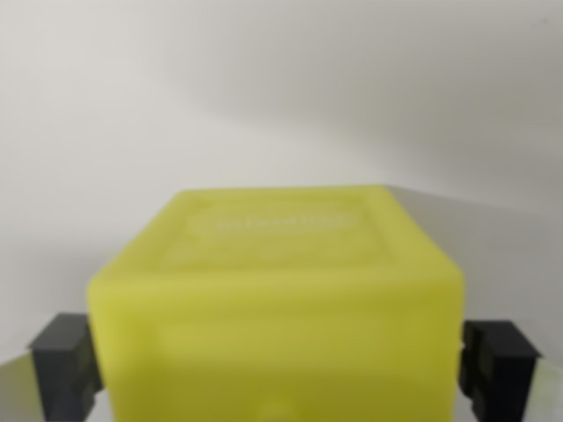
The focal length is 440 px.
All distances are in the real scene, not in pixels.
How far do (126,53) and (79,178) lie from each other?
34 mm

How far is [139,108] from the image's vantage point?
0.110 meters

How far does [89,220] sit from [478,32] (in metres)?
0.107

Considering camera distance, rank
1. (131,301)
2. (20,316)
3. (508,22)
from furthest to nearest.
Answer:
1. (20,316)
2. (508,22)
3. (131,301)

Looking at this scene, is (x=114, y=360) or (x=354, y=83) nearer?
(x=114, y=360)

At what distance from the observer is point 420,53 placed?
105 mm

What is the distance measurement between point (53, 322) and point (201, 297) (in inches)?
2.04

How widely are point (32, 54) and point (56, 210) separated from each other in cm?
3.9

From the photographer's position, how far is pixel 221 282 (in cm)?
6.6

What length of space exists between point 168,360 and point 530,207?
95mm

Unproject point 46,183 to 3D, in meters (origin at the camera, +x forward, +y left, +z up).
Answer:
(0.116, 0.062, 0.007)

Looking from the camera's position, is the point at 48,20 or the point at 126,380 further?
the point at 48,20

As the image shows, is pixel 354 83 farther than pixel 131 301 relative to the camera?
Yes

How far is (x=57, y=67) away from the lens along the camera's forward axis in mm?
108

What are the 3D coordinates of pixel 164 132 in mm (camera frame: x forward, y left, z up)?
(111, 31, 20)

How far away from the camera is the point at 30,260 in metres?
0.122

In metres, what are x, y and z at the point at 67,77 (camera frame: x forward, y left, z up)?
(0.108, 0.053, 0.033)

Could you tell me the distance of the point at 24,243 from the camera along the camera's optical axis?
120 mm

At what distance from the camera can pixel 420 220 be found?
116mm

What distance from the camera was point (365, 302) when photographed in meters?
0.067

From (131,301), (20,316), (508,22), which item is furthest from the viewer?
(20,316)

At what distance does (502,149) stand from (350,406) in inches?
2.93

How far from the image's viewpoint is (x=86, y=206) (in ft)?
0.384
